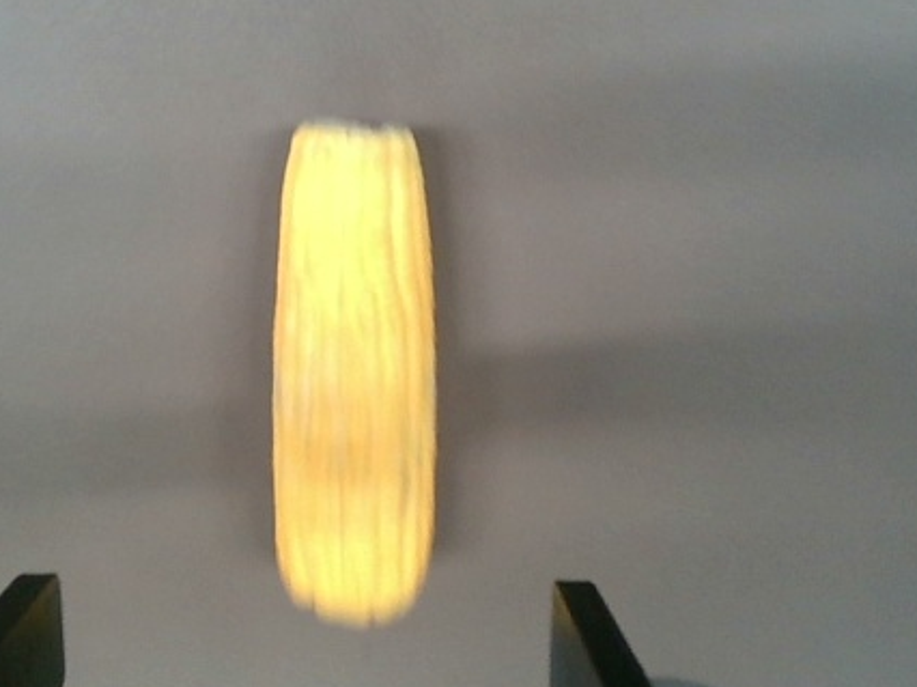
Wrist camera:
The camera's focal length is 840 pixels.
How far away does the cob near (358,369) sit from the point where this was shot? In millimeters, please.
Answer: approximately 238 millimeters
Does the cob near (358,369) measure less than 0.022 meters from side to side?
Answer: nope
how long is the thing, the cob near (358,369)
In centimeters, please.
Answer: approximately 15.7 centimeters
